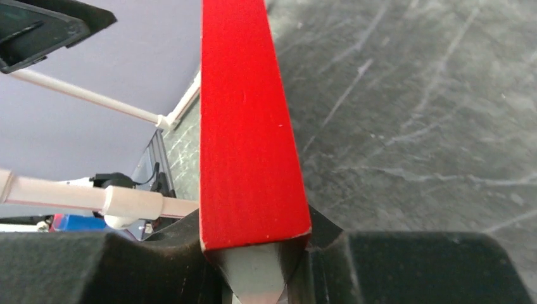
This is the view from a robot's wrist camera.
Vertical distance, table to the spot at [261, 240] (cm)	21
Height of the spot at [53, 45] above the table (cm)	27
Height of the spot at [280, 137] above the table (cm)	20
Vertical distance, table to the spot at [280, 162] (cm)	20
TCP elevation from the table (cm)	15
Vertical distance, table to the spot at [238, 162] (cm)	21
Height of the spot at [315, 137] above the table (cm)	0
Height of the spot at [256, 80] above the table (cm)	21
